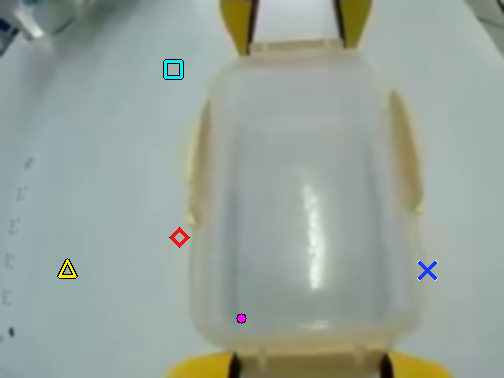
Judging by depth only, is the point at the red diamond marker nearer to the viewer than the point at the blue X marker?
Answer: no
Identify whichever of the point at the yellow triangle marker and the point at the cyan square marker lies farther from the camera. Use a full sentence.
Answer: As for the point at the yellow triangle marker and the point at the cyan square marker, the farther away is the point at the cyan square marker.
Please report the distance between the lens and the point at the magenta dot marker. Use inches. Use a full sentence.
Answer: Measured from the camera, the point at the magenta dot marker is 6.9 inches away.
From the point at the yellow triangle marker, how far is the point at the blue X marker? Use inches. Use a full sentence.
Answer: Going straight from the point at the yellow triangle marker to the point at the blue X marker covers 12.2 inches.
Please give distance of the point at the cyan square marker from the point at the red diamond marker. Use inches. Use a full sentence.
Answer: The estimated distance from the point at the red diamond marker to the point at the cyan square marker is 7.5 inches.
